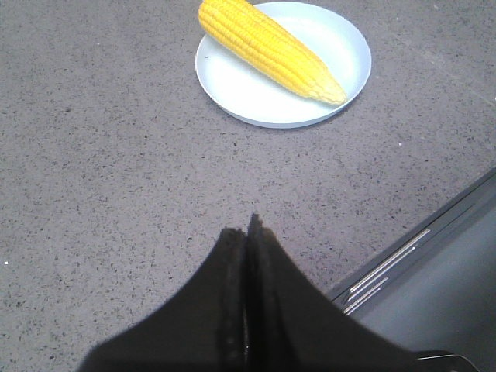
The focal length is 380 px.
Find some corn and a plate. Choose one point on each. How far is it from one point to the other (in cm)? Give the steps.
Corn: at (250, 34), depth ≈ 37.5 cm
Plate: at (243, 92), depth ≈ 39.6 cm
Gap across the image ≈ 5.3 cm
Depth gap = 39.6 - 37.5 = 2.1 cm
Total distance = √(gap across the image² + depth gap²) = √(5.3² + 2.1²) = 5.7 cm
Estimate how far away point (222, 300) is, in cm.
7.4
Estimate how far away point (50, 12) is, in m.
0.50
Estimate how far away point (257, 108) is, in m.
0.38
